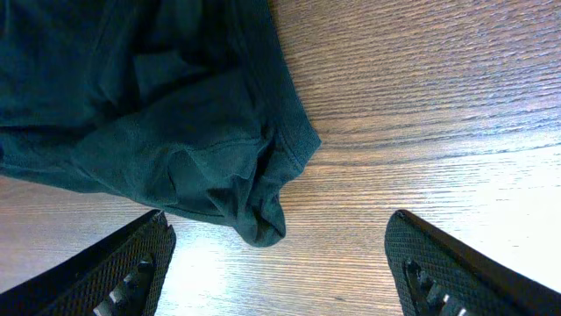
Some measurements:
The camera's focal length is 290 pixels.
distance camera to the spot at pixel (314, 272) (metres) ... 0.205
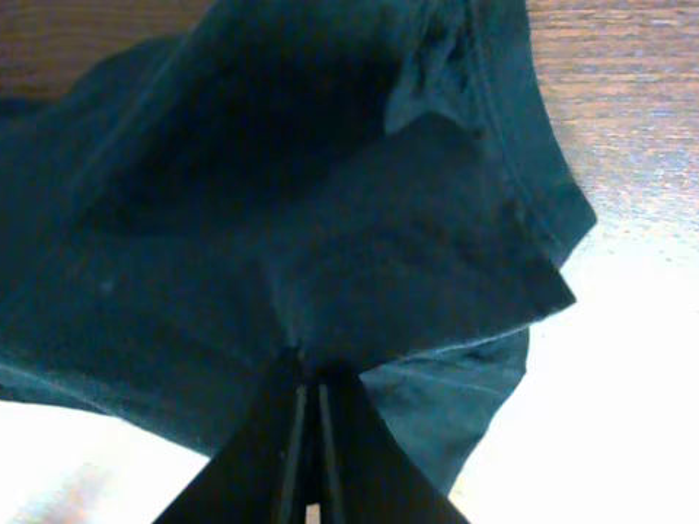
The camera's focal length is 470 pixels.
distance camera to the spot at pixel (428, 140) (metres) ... 0.222
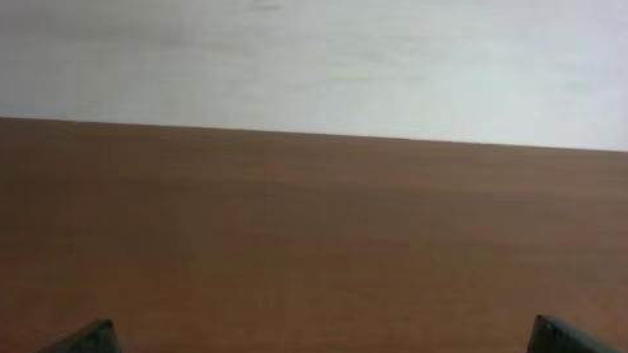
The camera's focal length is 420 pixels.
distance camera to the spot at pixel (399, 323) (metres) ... 0.313
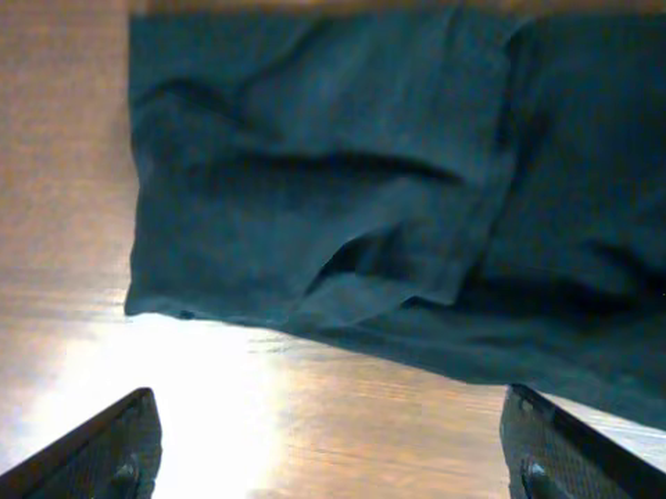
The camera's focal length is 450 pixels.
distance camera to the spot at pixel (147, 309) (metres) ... 0.184
